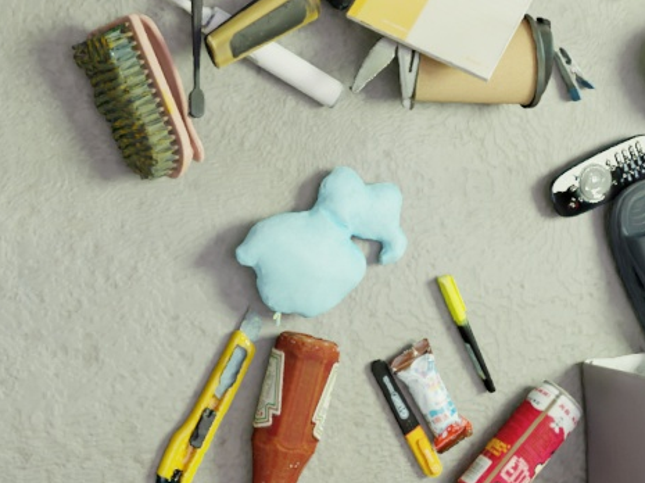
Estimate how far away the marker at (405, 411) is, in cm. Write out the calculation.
Opposite edges: (378, 360), (436, 475)
Real span across the line of sight ≈ 12.0 cm
Span in pixels = √((436 − 378)² + (475 − 360)²) = 129 px
Focal length ≈ 1270 px
Distance from the camera = focal length × real span / span in pixels = 1270 × 12.0 / 129 = 118.1 cm
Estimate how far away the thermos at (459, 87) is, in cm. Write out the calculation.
Opposite edges: (415, 53), (553, 57)
Real span across the line of sight ≈ 13.2 cm
Span in pixels = √((553 − 415)² + (57 − 53)²) = 138 px
Distance from the camera = focal length × real span / span in pixels = 1270 × 13.2 / 138 = 121.5 cm
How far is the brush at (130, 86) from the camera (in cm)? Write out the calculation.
Opposite edges: (109, 22), (179, 176)
Real span across the line of sight ≈ 14.6 cm
Span in pixels = √((179 − 109)² + (176 − 22)²) = 169 px
Distance from the camera = focal length × real span / span in pixels = 1270 × 14.6 / 169 = 109.7 cm
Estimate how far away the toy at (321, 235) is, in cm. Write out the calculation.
Opposite edges: (258, 293), (401, 193)
Real span across the line of sight ≈ 15.9 cm
Span in pixels = √((401 − 258)² + (293 − 193)²) = 174 px
Distance from the camera = focal length × real span / span in pixels = 1270 × 15.9 / 174 = 116.1 cm
